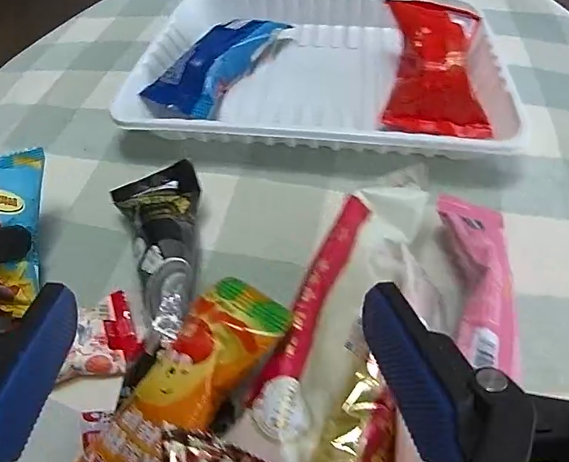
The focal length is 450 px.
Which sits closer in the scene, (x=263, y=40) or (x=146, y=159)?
(x=146, y=159)

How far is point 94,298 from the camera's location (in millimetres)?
222

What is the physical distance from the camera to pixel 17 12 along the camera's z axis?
5.488ft

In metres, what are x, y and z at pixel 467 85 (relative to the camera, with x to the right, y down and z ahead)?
(0.117, -0.086, 0.255)

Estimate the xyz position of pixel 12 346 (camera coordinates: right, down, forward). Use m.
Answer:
(-0.054, 0.026, 0.078)

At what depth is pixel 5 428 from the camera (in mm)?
66

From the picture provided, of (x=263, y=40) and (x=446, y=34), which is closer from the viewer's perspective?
(x=446, y=34)

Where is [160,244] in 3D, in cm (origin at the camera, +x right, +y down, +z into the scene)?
(-5.8, 0.7, 20.7)

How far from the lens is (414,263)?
0.191m

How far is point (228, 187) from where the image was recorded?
26.3 cm

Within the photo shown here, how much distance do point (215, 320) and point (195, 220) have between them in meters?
0.087

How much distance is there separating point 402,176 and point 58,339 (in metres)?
0.211

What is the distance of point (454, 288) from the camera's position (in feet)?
0.691

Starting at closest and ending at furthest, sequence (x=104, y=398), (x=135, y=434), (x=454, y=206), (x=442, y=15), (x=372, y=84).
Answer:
(x=135, y=434) → (x=104, y=398) → (x=454, y=206) → (x=442, y=15) → (x=372, y=84)

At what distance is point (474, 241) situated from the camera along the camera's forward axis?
0.643 feet

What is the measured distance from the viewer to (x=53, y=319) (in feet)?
0.305

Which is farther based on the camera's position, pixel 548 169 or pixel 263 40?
pixel 263 40

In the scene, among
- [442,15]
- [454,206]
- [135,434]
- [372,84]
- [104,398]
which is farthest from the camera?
[372,84]

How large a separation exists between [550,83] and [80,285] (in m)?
0.363

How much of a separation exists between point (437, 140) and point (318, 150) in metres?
0.075

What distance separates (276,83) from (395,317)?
0.256m

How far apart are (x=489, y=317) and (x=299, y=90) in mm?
211

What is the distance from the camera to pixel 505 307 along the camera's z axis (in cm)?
17.9
